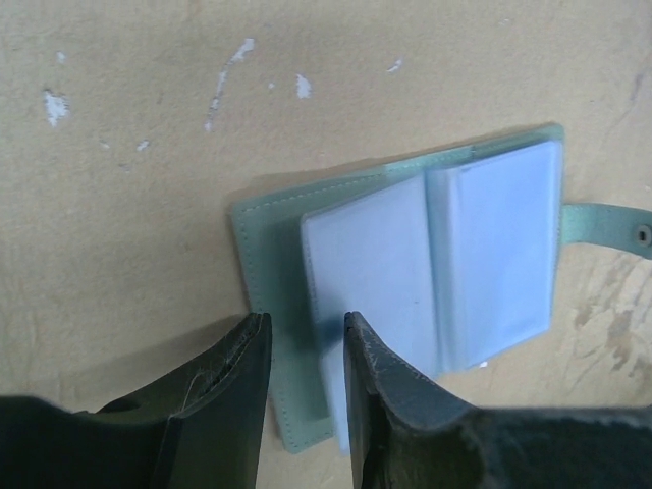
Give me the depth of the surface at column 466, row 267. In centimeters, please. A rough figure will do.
18cm

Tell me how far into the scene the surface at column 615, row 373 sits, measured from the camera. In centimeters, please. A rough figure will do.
29cm

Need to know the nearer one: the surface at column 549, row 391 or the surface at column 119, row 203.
The surface at column 119, row 203

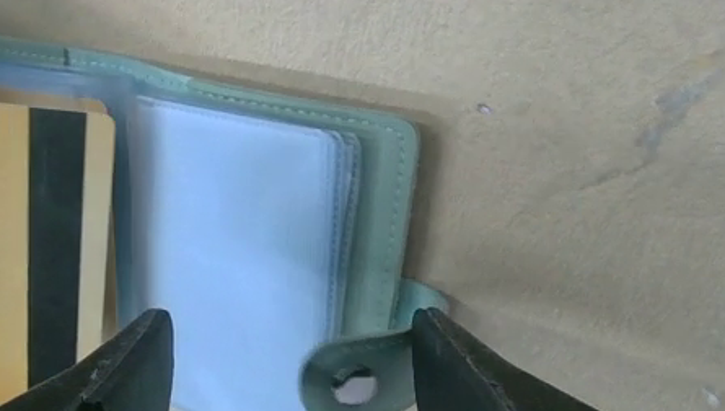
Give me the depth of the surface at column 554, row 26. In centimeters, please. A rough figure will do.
15cm

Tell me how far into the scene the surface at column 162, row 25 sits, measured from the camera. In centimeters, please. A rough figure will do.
18cm

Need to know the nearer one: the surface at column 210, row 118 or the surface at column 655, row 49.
The surface at column 655, row 49

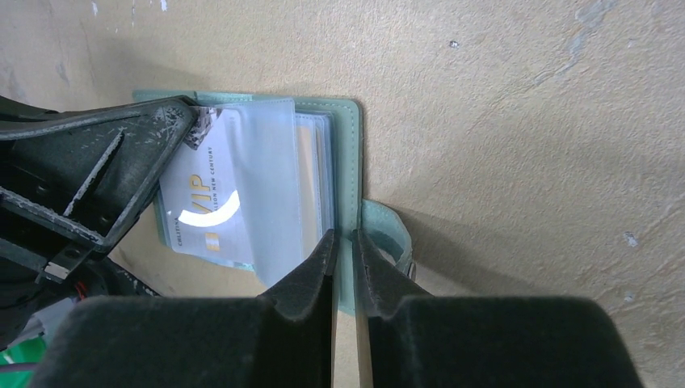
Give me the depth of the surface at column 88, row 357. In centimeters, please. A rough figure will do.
3cm

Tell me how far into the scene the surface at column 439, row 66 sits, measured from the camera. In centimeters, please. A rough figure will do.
11cm

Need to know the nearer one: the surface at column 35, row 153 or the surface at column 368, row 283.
The surface at column 368, row 283

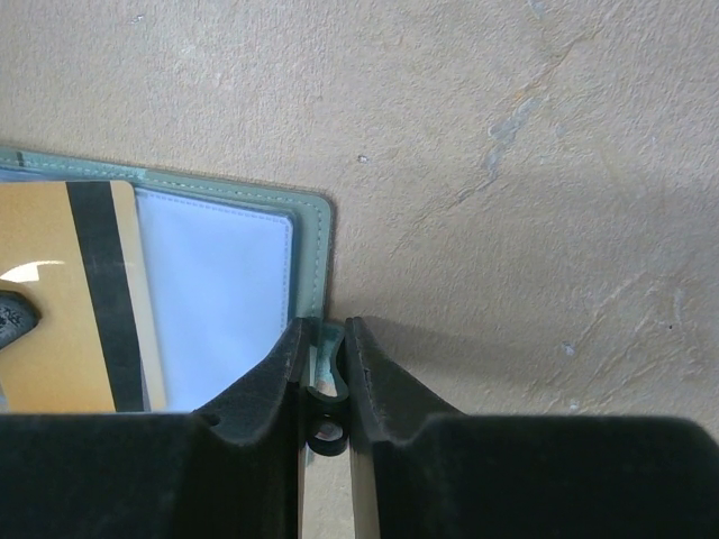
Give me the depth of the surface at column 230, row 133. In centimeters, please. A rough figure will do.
14cm

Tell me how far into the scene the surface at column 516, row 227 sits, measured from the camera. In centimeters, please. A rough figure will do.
13cm

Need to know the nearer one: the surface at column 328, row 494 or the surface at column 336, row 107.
The surface at column 336, row 107

